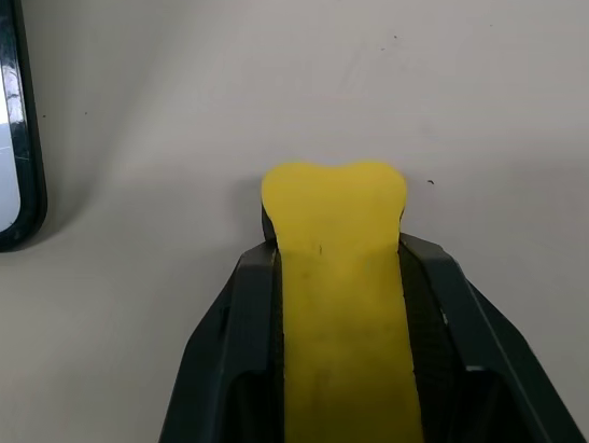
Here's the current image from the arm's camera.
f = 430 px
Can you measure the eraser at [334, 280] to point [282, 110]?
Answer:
about 52mm
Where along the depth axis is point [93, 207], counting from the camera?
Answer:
about 104mm
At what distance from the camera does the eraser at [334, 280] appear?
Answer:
about 88mm
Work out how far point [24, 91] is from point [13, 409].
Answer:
about 71mm
